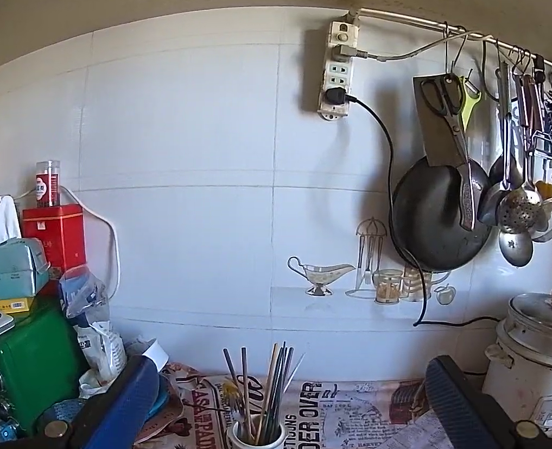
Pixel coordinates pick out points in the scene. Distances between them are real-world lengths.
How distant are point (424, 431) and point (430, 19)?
0.86m

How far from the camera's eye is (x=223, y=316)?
2.239ft

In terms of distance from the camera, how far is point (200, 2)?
57.1 centimetres

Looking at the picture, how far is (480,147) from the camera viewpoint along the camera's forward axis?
609 millimetres

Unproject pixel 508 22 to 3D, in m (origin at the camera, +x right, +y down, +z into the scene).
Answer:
(0.441, -0.420, 0.446)

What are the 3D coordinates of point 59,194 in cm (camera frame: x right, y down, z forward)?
(-48.8, -8.1, 63.9)

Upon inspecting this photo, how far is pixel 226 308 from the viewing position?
0.68 meters

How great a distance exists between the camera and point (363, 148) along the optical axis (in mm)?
628

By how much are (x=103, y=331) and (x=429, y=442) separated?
2.189ft

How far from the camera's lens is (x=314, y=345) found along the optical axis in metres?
0.68

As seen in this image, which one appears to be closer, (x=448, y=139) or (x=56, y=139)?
(x=448, y=139)

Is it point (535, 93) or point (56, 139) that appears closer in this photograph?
point (535, 93)

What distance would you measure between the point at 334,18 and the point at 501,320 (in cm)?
76.2

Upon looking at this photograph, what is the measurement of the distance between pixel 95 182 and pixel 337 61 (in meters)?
0.56

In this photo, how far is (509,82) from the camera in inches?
19.64

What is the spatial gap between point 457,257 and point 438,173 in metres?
0.18

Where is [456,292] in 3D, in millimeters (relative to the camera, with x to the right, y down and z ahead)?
(401, 143, 655)

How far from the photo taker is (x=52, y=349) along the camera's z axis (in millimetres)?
494

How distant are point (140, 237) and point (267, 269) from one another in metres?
0.28

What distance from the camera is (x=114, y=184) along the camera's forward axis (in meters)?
0.66
